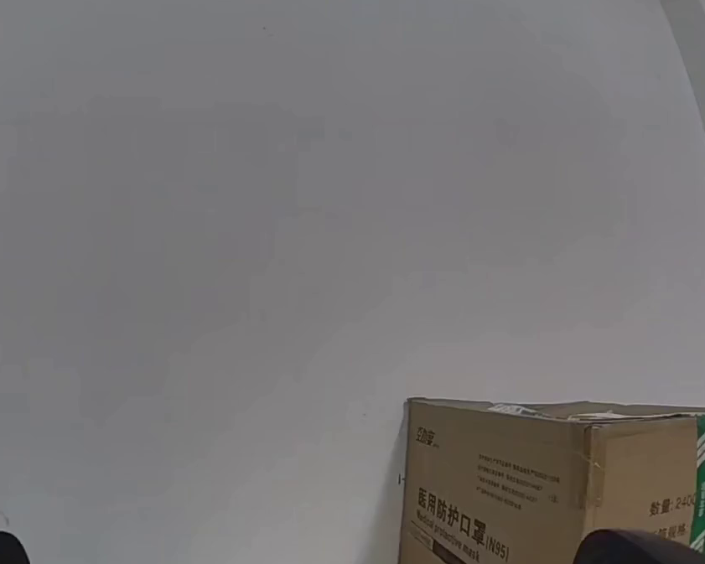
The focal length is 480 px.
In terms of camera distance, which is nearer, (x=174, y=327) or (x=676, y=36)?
(x=174, y=327)

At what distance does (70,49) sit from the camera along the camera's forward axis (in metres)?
1.024

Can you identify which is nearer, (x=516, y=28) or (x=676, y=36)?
(x=516, y=28)

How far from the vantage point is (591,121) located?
1.426m

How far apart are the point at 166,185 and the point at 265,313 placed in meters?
0.378

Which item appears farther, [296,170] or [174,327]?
[296,170]

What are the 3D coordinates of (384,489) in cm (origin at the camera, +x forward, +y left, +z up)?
(104.2, -8.2, -48.2)

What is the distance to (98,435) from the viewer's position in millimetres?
889

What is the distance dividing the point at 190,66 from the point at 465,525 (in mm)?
1208

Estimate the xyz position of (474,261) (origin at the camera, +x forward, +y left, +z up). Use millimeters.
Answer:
(1207, -316, 56)

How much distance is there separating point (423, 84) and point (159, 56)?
2.351 ft

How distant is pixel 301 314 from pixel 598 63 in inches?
55.96

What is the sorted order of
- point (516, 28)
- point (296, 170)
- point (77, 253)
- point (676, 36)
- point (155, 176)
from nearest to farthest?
point (77, 253) → point (155, 176) → point (296, 170) → point (516, 28) → point (676, 36)

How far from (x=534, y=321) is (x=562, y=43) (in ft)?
3.310

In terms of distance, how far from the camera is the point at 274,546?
0.948 m

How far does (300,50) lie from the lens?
119.1cm

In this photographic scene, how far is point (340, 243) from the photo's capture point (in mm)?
1119

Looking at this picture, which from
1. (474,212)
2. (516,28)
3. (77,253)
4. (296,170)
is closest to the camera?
(77,253)

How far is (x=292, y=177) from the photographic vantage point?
3.666 ft

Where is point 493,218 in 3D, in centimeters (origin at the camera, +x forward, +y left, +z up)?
(124.6, -37.9, 17.2)

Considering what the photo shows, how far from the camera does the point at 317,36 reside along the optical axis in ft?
3.979

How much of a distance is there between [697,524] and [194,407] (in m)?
0.964

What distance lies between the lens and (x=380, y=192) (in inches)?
46.03
